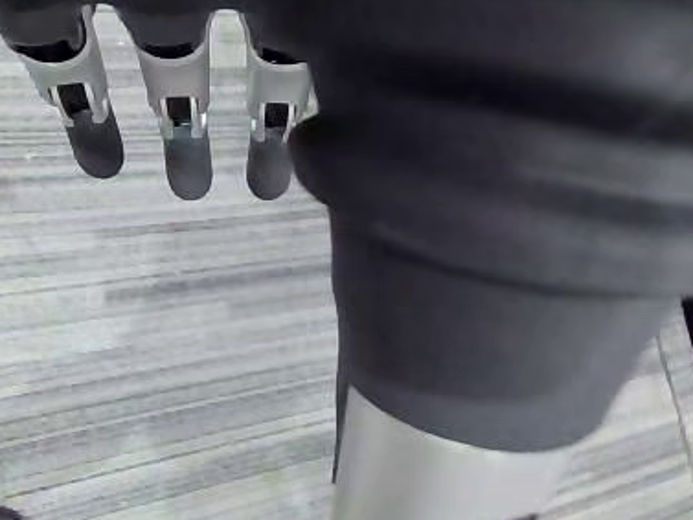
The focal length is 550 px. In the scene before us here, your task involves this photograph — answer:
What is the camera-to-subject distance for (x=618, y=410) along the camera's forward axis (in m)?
0.89

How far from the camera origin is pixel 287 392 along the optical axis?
662mm

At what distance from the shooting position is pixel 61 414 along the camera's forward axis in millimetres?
549

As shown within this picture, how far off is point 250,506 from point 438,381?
625 mm

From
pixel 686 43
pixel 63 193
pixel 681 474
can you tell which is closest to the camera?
pixel 686 43

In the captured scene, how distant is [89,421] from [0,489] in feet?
0.33

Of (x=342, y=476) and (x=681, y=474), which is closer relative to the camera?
(x=342, y=476)

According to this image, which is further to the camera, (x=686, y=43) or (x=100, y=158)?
(x=100, y=158)

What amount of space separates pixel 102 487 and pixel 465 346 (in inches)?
23.84

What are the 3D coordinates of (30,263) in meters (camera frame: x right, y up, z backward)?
(-0.340, -0.004, -0.564)

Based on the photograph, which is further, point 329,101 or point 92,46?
point 92,46

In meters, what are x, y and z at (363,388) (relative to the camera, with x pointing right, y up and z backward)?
(0.002, -0.016, -0.068)

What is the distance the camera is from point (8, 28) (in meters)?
0.09

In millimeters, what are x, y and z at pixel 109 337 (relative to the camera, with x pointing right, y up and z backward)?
(-261, -85, -584)

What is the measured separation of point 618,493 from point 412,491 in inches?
36.93

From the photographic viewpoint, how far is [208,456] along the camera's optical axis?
60.6cm

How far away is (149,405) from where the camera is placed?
58.9cm

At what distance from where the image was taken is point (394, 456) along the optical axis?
67 millimetres

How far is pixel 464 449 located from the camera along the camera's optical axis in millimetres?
63

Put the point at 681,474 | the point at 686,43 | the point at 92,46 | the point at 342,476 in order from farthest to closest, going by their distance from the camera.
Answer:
the point at 681,474 → the point at 92,46 → the point at 342,476 → the point at 686,43

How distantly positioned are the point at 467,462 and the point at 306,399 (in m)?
0.63

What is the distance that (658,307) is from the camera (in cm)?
6.4

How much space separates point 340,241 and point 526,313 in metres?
0.02
